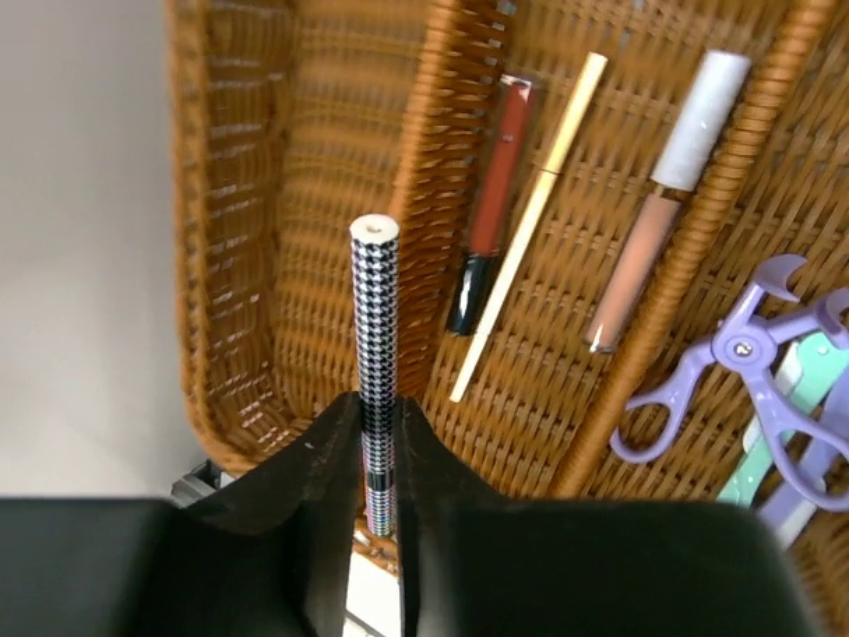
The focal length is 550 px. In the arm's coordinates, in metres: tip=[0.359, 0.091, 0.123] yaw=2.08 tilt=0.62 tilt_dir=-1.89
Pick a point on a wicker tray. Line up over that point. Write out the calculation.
Wicker tray: at (323, 112)
Where the gripper would land: (376, 406)
Gap right in the picture ≈ -0.081 m
Gap up in the picture ≈ 0.070 m
Picture right, in the arm's axes = (cos(yaw), sin(yaw)) = (cos(2.08), sin(2.08)) = (-0.487, 0.873)
Picture up, in the arm's axes = (-sin(yaw), cos(yaw)) = (-0.873, -0.487)
Move = gap right × picture right + gap up × picture up = -0.081 × (-0.487, 0.873) + 0.070 × (-0.873, -0.487) = (-0.022, -0.105) m
Goal = tip + move = (0.359, 0.091) + (-0.022, -0.105) = (0.337, -0.014) m
Distance to move = √((-0.022)² + (-0.105)²) = 0.107 m
Lined up before moving (within 0.02 m)? 0.107 ≥ 0.02, so no
